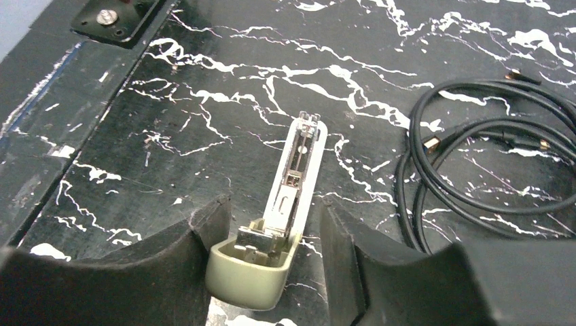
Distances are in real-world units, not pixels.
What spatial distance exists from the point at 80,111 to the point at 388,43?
291 millimetres

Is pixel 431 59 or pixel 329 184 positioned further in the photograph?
pixel 431 59

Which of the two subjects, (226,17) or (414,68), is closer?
(414,68)

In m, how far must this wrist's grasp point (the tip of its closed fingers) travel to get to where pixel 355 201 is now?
0.10

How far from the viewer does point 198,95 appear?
26.2 centimetres

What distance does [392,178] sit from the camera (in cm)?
22.9

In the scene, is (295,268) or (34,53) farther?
(34,53)

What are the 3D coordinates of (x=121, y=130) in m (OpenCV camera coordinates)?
(-0.142, -0.030, 0.249)

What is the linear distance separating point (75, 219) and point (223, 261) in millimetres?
187

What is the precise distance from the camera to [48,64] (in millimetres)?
278

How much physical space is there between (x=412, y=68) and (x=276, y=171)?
0.526 ft

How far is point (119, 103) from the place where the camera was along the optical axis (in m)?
0.26

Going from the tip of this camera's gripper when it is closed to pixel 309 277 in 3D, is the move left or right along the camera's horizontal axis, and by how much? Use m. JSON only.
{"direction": "right", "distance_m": 0.022}

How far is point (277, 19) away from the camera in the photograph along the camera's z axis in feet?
0.97

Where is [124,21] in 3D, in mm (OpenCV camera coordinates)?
(-165, -146, 294)

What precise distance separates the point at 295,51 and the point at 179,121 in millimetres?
126

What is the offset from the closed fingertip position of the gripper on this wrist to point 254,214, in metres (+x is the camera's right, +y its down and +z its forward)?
(-0.018, 0.018, 0.071)

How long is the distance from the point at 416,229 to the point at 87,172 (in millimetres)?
258

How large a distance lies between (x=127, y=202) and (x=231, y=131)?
97mm

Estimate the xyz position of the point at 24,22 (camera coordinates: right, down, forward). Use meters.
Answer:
(-0.271, -0.148, 0.300)

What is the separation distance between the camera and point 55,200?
22.6cm

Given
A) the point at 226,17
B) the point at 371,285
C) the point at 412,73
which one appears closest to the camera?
the point at 371,285

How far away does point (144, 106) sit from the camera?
0.26 m

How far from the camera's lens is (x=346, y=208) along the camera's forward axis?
221 mm

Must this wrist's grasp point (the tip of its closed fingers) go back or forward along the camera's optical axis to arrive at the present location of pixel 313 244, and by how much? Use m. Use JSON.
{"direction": "forward", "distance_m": 0.061}

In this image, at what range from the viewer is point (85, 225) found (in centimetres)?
21.8

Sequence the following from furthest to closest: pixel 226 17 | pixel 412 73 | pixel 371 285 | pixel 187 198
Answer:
pixel 226 17 > pixel 412 73 > pixel 187 198 > pixel 371 285
